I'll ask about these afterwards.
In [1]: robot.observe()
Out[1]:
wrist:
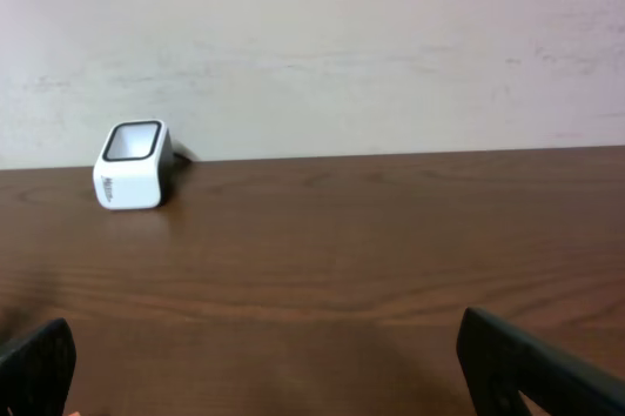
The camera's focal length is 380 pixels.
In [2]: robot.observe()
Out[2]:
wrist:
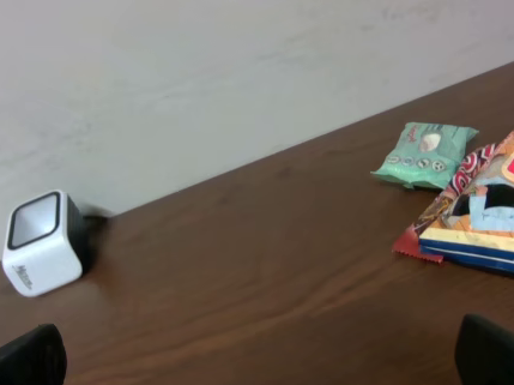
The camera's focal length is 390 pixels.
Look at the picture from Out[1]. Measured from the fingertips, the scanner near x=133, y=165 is 424 mm away.
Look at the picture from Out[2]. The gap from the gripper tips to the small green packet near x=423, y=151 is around 383 mm.
